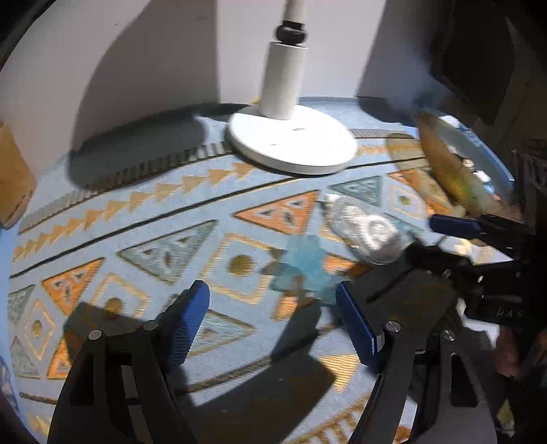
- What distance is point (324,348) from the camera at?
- about 113 mm
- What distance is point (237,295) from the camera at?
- about 127 mm
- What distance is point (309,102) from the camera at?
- about 308 mm
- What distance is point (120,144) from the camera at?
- about 202 mm
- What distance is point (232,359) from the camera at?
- about 103 mm
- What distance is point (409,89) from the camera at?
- about 352 mm
